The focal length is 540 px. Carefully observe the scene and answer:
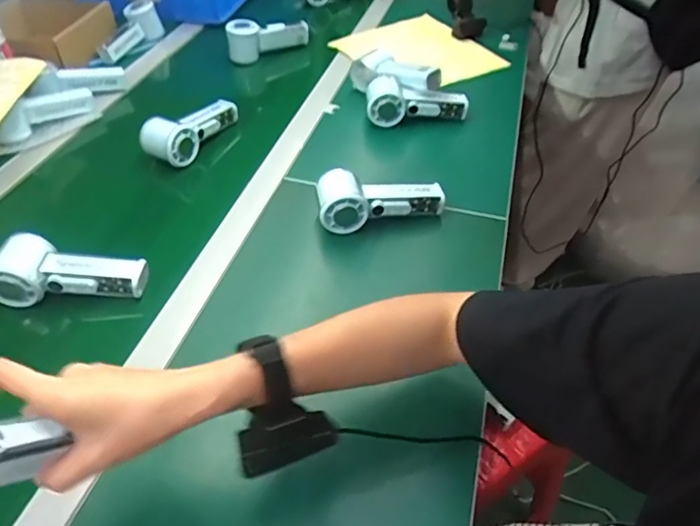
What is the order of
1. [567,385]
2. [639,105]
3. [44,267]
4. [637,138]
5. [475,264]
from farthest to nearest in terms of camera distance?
[637,138] > [639,105] > [475,264] > [44,267] > [567,385]

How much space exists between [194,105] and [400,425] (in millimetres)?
887

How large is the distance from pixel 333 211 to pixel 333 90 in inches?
13.76

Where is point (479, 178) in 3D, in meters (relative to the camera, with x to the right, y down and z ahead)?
(0.266, -0.175, 1.104)

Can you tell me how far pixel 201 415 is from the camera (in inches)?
13.91

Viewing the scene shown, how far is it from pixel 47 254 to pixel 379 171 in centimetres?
65.2

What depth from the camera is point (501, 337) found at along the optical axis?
14.41 inches

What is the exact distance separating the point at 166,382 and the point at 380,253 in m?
0.372

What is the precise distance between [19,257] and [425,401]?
437 millimetres

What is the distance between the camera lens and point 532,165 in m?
1.208

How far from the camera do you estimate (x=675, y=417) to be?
0.856 feet

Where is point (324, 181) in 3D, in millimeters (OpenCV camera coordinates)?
(-31, -99, 649)

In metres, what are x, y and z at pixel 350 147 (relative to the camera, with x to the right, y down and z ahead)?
(0.001, -0.215, 1.003)

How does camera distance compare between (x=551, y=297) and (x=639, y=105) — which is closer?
(x=551, y=297)

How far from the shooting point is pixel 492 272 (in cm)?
69.7

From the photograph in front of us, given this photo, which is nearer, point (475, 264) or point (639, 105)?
point (475, 264)

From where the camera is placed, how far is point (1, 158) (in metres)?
0.778

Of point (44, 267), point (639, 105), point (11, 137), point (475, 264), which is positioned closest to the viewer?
point (44, 267)

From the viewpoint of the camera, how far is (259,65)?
1037 mm

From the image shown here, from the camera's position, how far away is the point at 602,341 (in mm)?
292

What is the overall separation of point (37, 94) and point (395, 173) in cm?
63.2

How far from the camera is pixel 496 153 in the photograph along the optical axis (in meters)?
1.019
